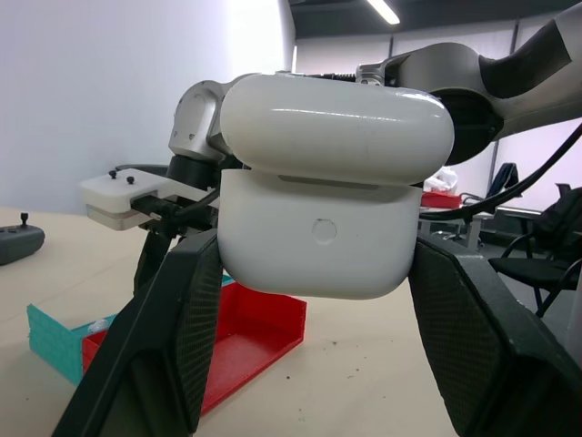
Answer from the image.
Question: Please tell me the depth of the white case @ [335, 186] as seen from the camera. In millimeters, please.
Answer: approximately 88 mm

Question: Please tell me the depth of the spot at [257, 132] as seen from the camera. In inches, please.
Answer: approximately 3.0 in

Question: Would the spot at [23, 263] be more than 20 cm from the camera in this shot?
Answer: yes

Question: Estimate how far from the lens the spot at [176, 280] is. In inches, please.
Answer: approximately 2.7 in

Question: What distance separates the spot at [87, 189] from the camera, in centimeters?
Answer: approximately 24.9 cm

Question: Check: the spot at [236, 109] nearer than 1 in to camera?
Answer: no

